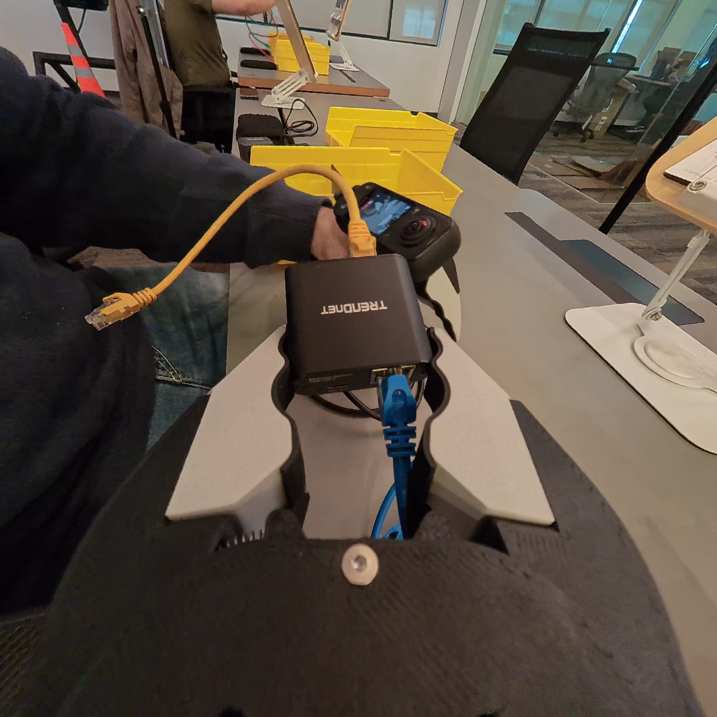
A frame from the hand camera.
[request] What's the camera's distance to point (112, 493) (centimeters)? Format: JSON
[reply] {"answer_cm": 23.2}
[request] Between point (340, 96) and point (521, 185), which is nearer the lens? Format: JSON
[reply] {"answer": "point (340, 96)"}
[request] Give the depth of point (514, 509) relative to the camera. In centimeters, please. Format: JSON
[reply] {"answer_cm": 6.2}
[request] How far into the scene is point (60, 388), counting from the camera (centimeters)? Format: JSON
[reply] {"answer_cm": 20.9}
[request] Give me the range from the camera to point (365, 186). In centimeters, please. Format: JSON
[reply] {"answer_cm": 24.2}
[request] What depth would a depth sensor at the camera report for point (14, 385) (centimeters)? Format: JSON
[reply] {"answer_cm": 18.0}
